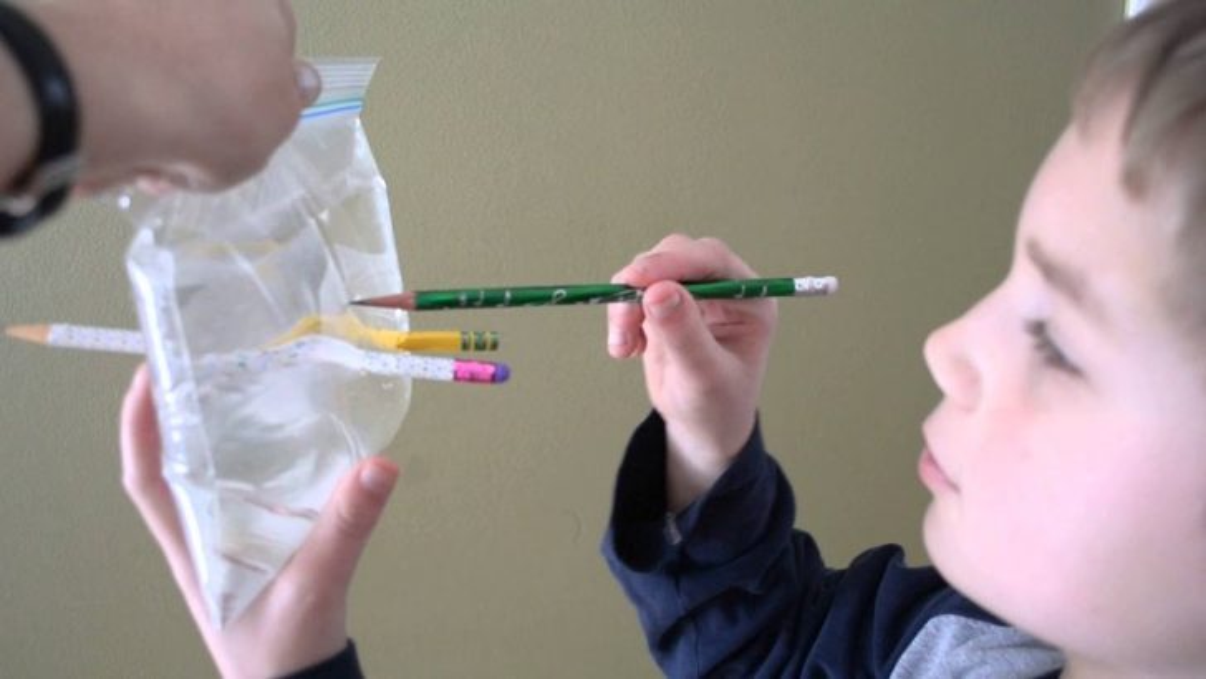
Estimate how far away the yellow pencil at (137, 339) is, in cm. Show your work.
Edges: (6, 336), (499, 345)
Real size parallel to the image plane ≈ 21.0 cm
Size in pixels = √((499 - 6)² + (345 - 336)²) = 493 px
Focal length ≈ 990 px
Depth = focal length × real size / size in pixels = 990 × 21.0 / 493 = 42.2 cm
